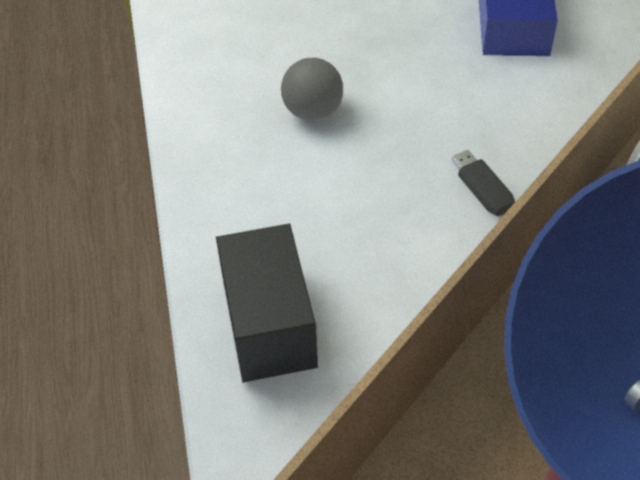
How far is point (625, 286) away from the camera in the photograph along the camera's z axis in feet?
1.556

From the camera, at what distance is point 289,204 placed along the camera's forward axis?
23.67 inches

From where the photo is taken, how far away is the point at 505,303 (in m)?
0.549

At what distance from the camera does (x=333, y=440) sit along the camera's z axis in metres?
0.436

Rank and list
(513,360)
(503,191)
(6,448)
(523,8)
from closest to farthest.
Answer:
(513,360), (503,191), (523,8), (6,448)

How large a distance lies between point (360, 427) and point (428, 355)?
0.184 feet

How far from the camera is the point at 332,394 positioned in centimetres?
52.0

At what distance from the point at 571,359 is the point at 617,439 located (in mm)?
41

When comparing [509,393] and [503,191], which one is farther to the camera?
[503,191]

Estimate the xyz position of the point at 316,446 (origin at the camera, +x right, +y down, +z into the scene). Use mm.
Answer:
(-1, 86, 421)

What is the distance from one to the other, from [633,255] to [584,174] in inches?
4.38

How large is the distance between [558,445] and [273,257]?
17.3 cm

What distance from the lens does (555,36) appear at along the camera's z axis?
0.689 meters

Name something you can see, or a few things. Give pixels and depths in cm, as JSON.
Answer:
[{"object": "ball", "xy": [312, 89], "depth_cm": 61.4}, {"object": "box", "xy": [267, 302], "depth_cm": 50.5}]

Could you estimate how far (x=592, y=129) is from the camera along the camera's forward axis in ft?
1.757

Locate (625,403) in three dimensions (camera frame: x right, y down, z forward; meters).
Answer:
(0.142, 0.076, 0.467)

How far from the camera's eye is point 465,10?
0.709 m

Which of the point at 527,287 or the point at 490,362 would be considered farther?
the point at 490,362
